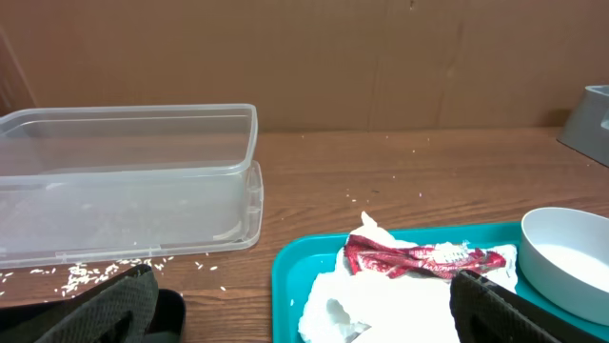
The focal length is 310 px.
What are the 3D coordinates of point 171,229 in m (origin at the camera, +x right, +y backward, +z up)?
(-0.141, -0.322, -0.059)

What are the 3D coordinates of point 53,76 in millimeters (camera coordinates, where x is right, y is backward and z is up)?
(-439, -531, 167)

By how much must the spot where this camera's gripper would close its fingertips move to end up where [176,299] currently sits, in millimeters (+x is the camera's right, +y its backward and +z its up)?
(-99, -141, -64)

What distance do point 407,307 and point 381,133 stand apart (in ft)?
1.38

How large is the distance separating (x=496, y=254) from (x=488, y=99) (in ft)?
1.48

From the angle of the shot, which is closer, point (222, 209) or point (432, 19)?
point (222, 209)

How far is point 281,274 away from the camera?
0.29 metres

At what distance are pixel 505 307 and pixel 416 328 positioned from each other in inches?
7.61

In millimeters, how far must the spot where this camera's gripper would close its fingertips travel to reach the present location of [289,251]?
221

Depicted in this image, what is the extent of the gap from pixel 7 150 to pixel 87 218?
191 millimetres

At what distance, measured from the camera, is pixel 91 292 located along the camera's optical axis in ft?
0.23

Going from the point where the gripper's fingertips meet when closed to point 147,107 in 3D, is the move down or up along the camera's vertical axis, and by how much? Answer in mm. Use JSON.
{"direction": "up", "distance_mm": 127}

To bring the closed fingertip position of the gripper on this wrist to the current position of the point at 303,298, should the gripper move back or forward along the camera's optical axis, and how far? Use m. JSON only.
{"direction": "forward", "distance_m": 0.185}

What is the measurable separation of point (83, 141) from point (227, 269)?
31.3 cm

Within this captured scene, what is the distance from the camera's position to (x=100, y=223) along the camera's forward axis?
1.008 feet

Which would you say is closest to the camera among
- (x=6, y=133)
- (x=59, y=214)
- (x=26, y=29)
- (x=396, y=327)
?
(x=396, y=327)

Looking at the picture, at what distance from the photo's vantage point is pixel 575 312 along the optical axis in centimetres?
25.5

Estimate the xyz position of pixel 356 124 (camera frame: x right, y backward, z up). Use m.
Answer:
(0.101, -0.626, 0.097)

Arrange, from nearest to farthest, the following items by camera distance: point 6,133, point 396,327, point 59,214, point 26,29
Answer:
1. point 396,327
2. point 59,214
3. point 6,133
4. point 26,29

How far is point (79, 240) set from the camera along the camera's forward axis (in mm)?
316

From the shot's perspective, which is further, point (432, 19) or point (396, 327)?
point (432, 19)

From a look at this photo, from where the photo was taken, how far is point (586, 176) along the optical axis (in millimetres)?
485

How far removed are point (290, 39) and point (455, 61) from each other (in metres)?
0.31

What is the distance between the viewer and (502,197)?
0.43 meters

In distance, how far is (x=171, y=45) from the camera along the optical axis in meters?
0.52

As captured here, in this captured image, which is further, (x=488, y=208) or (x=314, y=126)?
(x=314, y=126)

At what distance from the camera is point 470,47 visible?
0.56 metres
